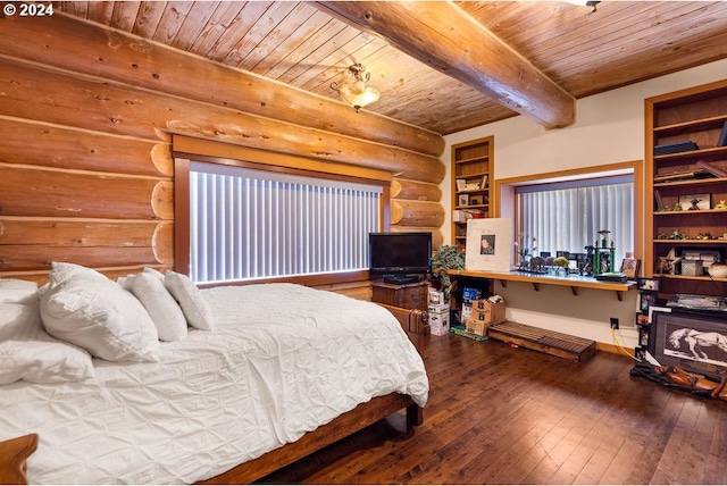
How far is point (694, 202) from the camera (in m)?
3.047
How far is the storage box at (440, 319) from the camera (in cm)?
420.9
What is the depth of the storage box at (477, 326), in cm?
402.0
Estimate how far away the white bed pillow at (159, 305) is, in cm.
151.4
